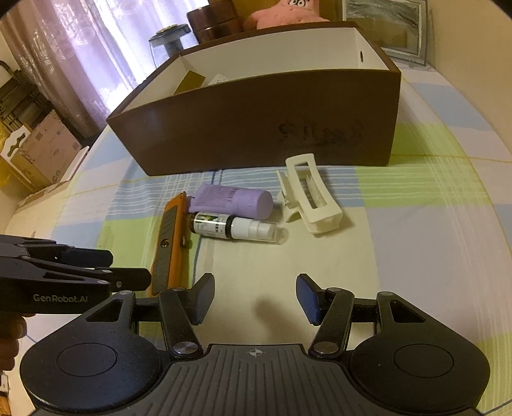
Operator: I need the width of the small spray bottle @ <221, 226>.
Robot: The small spray bottle @ <221, 226> is approximately 2.2cm in width.
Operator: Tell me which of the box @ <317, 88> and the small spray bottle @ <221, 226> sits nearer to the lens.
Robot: Between the small spray bottle @ <221, 226> and the box @ <317, 88>, the nearer to the camera turns out to be the box.
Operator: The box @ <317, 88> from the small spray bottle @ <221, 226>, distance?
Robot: The small spray bottle @ <221, 226> lies at a distance from the box @ <317, 88> of about 15.6cm.
